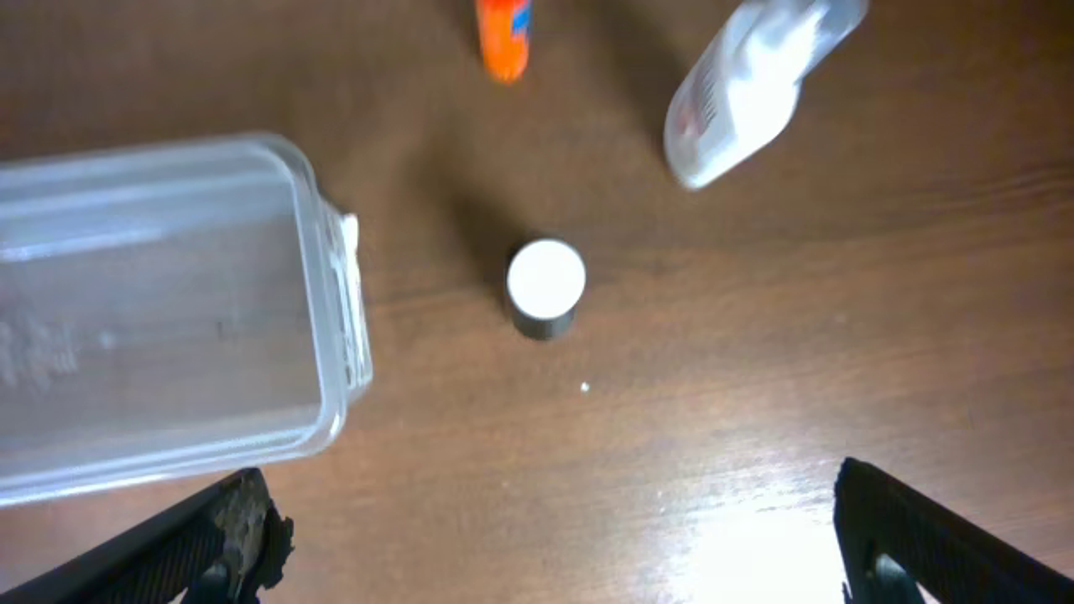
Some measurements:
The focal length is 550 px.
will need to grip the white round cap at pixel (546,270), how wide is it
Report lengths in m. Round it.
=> roughly 0.03 m
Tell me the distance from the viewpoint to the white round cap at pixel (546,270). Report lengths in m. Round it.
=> roughly 0.21 m
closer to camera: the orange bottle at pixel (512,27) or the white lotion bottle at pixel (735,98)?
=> the white lotion bottle
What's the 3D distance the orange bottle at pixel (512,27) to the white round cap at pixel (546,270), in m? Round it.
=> roughly 0.14 m
